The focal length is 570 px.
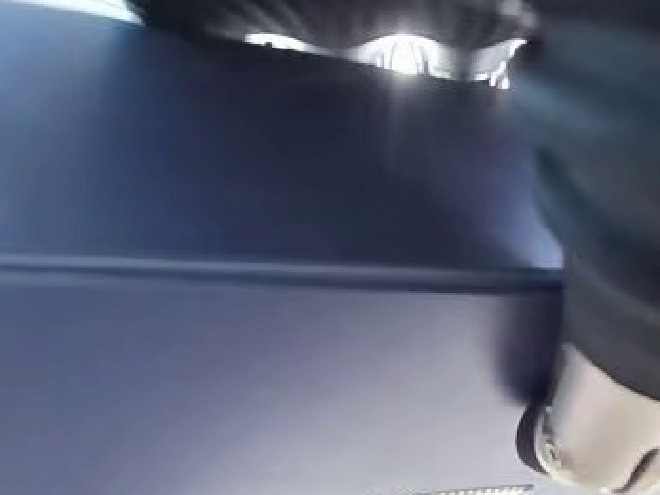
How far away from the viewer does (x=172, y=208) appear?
82 mm

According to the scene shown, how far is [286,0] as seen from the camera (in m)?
0.09

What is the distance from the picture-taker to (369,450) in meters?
0.10

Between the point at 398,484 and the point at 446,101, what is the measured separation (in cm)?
7.6

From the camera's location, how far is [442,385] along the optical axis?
95 mm

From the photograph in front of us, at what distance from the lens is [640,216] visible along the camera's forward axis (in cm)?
6.9

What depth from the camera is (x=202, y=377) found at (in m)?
0.09

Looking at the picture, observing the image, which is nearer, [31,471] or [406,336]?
[406,336]

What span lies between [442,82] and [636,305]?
0.05m

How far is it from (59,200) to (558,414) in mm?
80

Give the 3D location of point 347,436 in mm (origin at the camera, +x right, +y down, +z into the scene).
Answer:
(3, 34, 100)

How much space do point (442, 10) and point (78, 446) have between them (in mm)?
87

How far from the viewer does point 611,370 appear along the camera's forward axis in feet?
0.27

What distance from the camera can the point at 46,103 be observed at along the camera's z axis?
8.6 centimetres

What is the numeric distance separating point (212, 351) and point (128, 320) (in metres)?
0.01

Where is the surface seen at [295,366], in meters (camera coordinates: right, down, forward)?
(-0.005, 0.018, 0.086)

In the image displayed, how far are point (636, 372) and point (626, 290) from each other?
1.4 cm

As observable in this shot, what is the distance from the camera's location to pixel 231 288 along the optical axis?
74 millimetres

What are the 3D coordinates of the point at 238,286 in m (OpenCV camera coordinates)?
(-0.011, 0.005, 0.073)

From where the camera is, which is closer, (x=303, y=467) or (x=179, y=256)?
(x=179, y=256)
